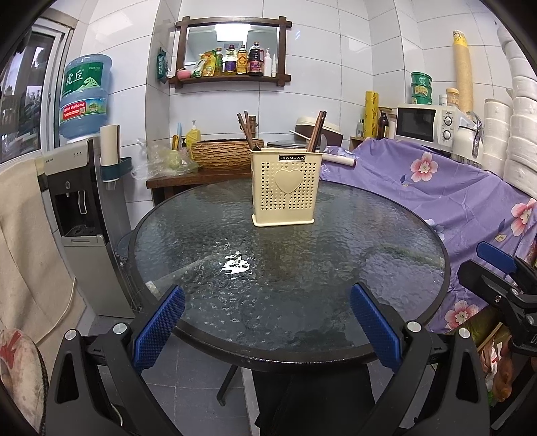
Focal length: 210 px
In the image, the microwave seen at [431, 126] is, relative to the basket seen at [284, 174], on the right.
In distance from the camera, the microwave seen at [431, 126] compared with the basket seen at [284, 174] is farther.
